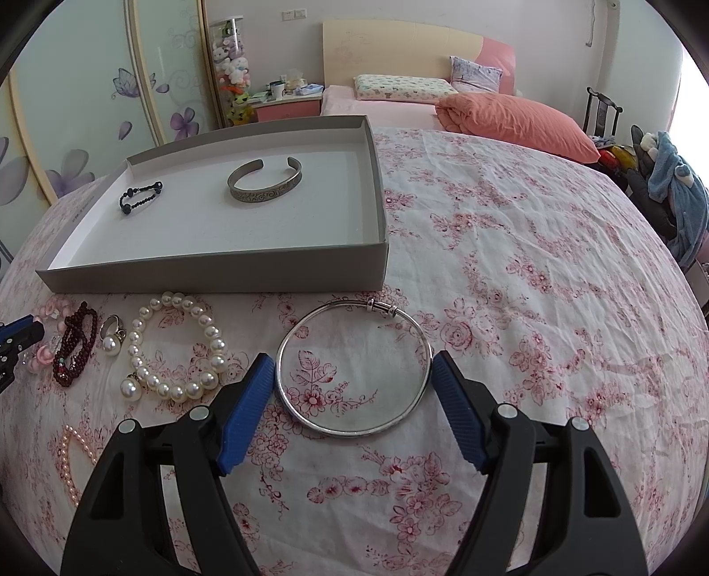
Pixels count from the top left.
The spot at x=316, y=390 or the spot at x=303, y=126: which one is farther away from the camera? the spot at x=303, y=126
The spot at x=238, y=427 or the spot at x=128, y=191: which one is farther away from the camera? the spot at x=128, y=191
The spot at x=432, y=268 or the spot at x=375, y=408: which one is farther away from the camera? the spot at x=432, y=268
What's the depth to the spot at x=233, y=80? roughly 54.0 inches
